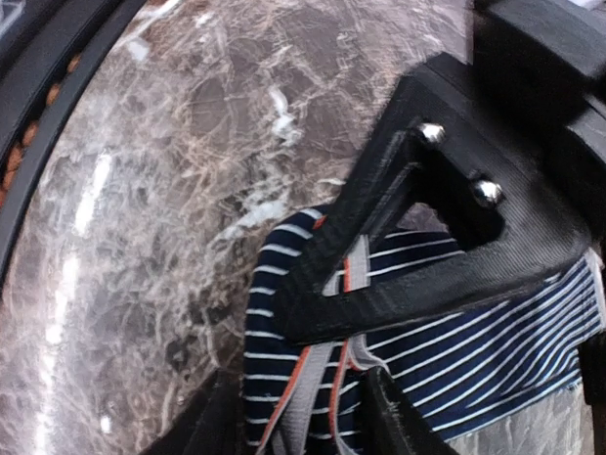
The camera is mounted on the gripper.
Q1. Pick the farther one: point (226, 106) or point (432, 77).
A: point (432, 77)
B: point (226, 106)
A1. B

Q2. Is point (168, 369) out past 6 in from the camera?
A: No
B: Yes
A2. A

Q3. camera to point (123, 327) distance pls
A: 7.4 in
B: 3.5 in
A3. B

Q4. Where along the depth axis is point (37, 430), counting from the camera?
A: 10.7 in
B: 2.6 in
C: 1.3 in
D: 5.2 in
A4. B

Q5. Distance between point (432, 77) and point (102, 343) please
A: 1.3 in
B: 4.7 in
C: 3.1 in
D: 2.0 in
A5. B

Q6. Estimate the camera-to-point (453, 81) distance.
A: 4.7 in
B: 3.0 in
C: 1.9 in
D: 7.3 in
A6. B

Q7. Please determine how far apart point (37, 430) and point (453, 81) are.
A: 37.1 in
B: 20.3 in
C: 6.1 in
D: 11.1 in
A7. C

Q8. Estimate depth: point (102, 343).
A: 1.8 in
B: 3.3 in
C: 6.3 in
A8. B

